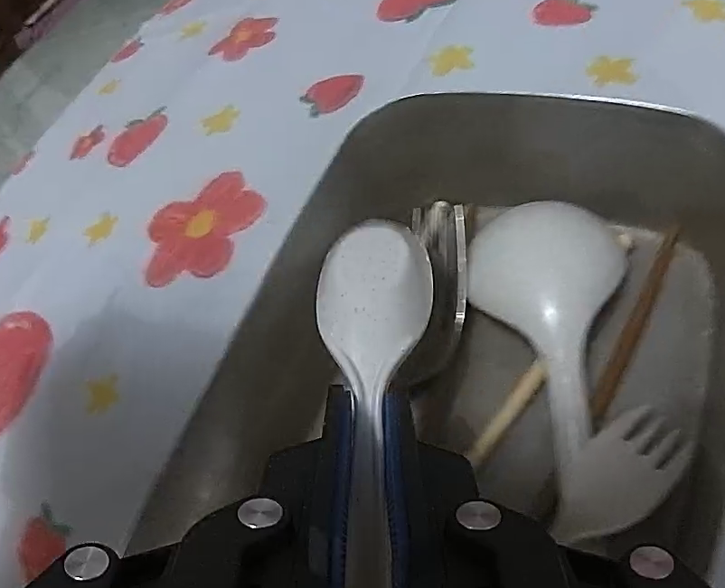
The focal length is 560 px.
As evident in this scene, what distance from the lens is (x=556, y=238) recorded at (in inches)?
6.28

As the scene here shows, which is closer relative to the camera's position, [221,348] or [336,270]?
[336,270]

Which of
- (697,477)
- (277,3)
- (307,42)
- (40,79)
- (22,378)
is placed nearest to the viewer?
(697,477)

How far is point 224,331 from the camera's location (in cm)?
21.7

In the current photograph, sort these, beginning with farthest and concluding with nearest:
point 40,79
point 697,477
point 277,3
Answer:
point 40,79 → point 277,3 → point 697,477

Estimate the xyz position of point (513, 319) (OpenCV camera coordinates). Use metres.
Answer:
(0.043, 0.007, 0.155)

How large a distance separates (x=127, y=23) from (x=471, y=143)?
0.500 metres

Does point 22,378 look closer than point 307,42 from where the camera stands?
Yes

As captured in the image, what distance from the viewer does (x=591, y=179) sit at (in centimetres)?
16.6

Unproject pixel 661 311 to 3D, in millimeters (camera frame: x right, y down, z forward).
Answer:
(94, 6, 157)

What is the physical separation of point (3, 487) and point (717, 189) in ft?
1.006

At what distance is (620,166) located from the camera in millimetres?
156

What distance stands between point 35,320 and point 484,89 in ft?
0.863

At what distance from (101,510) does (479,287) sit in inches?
6.44

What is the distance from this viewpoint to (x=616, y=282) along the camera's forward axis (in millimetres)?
150

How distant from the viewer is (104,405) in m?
0.218

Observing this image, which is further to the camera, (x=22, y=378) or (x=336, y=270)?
(x=22, y=378)

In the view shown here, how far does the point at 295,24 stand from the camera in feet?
1.144

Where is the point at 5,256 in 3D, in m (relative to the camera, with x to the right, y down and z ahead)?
(-0.242, -0.023, 0.322)

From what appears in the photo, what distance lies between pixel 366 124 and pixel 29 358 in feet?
0.702

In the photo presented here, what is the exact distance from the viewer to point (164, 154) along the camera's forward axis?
0.310m

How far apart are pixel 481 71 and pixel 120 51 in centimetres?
37.3

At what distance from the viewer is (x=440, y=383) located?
6.72 inches
